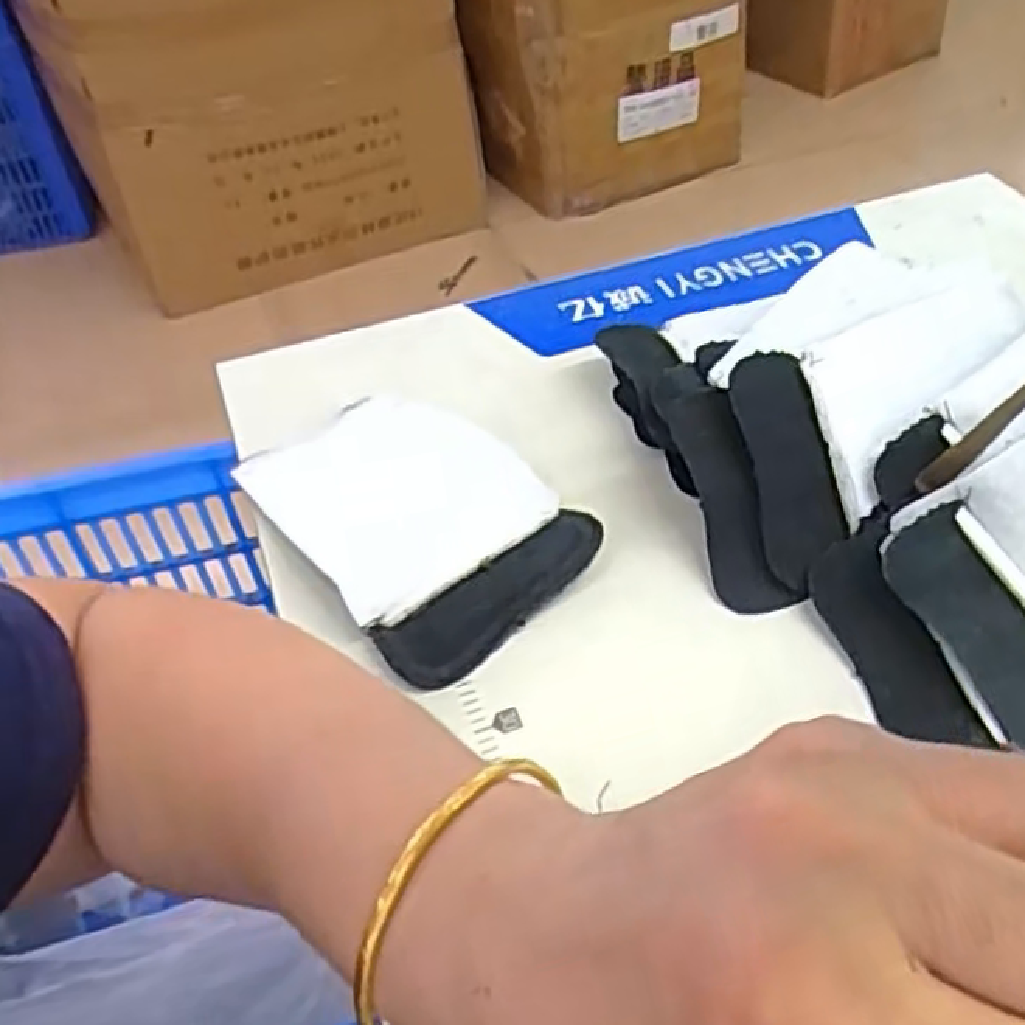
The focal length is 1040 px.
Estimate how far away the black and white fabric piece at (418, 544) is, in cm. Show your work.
Opposite edges: (343, 410), (523, 626)
Actual size ≈ 13.3 cm
Size in the image = √((523 - 343)² + (626 - 410)²) = 281 px
Distance = focal length · actual size / size in the image = 1040 · 13.3 / 281 = 49.2 cm
